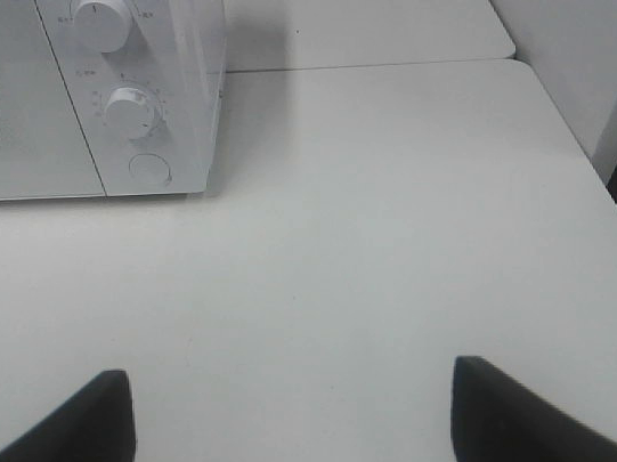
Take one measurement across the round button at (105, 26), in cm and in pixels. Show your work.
Real span: about 3.9 cm
Edges: (74, 26), (131, 26)
Apparent span = 131 - 74 = 57 px
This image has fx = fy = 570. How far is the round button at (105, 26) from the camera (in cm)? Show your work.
Distance = focal length * real span / apparent span = 570 * 3.9 / 57 = 39.0 cm
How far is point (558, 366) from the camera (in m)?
0.405
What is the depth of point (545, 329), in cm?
42.7
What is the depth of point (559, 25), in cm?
60.2
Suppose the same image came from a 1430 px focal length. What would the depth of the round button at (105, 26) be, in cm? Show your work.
Distance = focal length * real span / apparent span = 1430 * 3.9 / 57 = 97.8 cm
